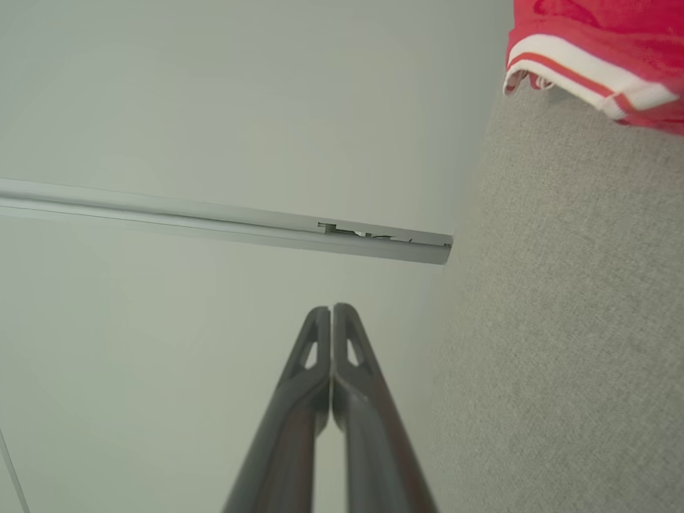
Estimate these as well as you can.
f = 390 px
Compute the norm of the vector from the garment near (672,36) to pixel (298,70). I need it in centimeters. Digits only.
59

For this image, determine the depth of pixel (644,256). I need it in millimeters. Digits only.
172

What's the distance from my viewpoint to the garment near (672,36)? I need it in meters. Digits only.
0.13

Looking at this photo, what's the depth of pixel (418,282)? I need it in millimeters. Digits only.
797

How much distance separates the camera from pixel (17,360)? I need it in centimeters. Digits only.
80

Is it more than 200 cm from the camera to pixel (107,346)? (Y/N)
N

